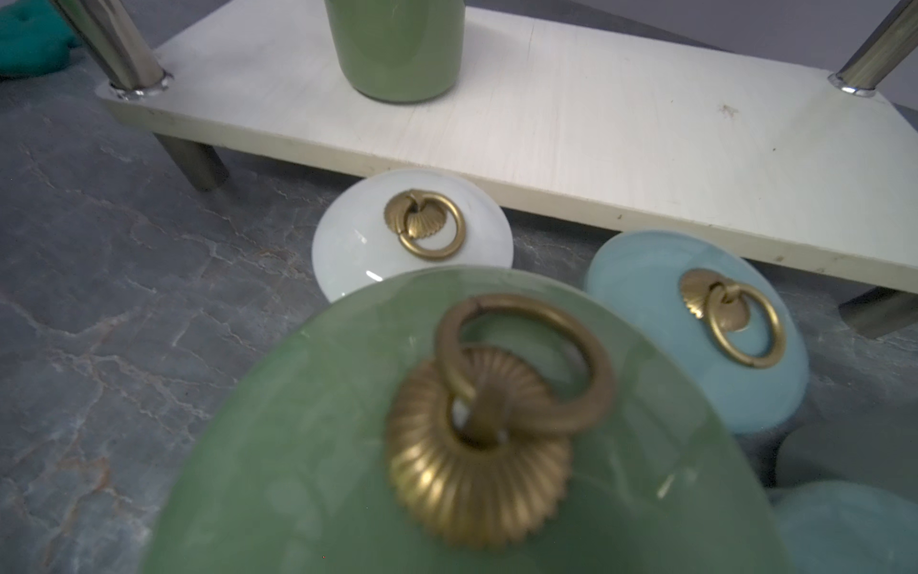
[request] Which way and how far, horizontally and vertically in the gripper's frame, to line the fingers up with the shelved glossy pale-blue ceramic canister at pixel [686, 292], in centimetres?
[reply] Right 7.3 cm and up 3.7 cm.
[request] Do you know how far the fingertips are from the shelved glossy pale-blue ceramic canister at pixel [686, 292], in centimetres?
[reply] Roughly 8.8 cm.
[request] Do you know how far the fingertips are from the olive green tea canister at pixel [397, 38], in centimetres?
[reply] Roughly 17.9 cm.
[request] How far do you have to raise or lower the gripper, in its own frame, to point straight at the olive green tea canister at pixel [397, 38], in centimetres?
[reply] Up 11.6 cm.
